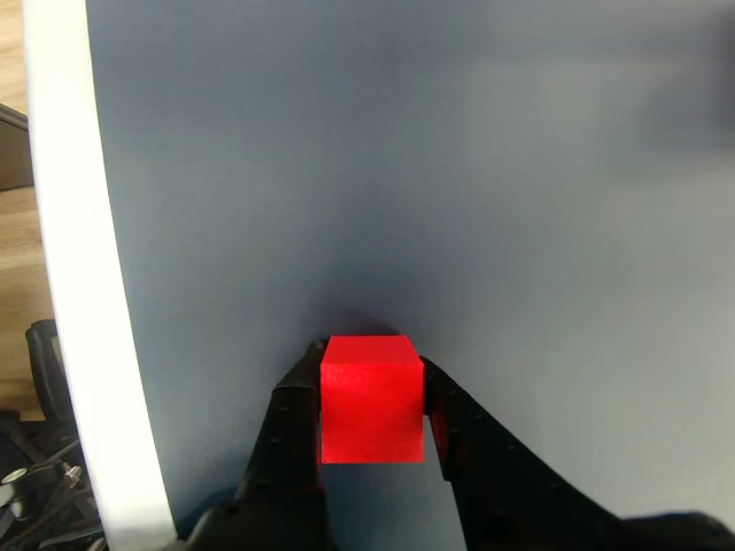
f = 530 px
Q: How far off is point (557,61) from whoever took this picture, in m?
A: 0.161 m.
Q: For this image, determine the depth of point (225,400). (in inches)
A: 6.4 in.
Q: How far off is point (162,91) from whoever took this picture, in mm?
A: 153 mm.
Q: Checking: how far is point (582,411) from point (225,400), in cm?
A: 12.5 cm.
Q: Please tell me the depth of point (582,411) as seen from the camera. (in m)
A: 0.170 m.
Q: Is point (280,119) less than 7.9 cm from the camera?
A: No.
